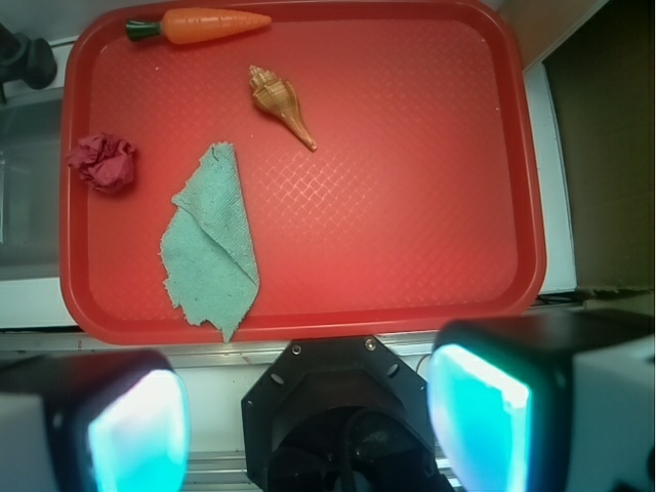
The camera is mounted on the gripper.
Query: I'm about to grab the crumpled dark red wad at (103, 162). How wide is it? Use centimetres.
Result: Around 5.0 cm
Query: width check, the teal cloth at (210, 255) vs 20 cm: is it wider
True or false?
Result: False
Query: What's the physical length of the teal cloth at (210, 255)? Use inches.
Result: Around 5.4 in
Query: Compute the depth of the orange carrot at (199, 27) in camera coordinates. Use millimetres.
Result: Around 276 mm
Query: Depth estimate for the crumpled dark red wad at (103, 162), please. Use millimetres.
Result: Around 256 mm
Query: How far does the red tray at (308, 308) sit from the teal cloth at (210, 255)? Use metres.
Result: Around 0.091 m
